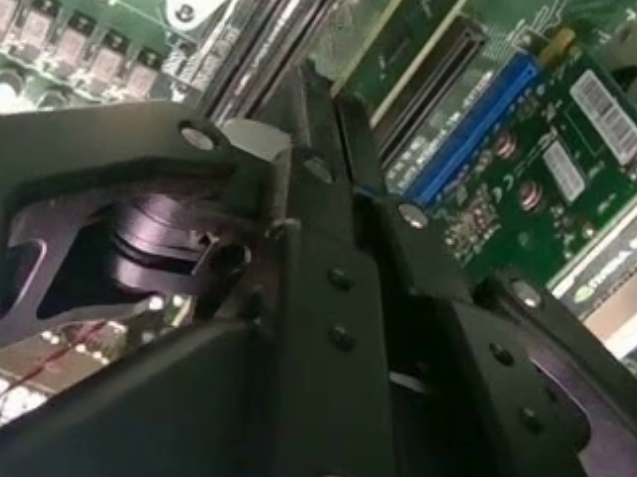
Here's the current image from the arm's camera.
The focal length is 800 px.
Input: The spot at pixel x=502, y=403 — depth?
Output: Estimated at 9.1 cm.
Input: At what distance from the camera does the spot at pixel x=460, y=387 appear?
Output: Roughly 9.5 cm from the viewpoint.
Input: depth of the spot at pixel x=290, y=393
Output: Depth: 7.7 cm.
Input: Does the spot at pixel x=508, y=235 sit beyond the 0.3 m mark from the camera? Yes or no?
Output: No
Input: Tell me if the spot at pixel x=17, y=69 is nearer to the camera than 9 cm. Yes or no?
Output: No
